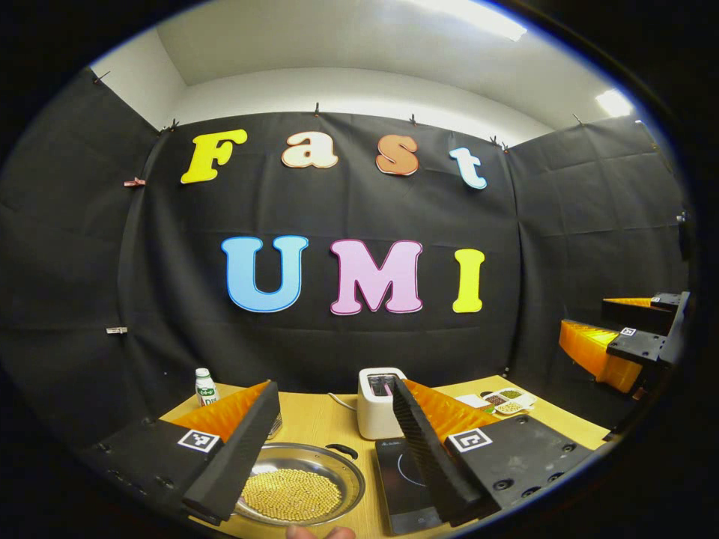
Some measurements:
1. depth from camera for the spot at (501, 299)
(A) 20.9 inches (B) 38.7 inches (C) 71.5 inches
B
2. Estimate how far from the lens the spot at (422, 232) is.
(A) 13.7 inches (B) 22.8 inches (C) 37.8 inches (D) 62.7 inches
C
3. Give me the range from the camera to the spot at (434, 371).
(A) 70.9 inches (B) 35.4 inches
B
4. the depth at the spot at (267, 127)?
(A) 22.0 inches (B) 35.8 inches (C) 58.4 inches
B
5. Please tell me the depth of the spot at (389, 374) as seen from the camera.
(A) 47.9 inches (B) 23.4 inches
B
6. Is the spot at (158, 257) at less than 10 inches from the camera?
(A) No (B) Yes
A
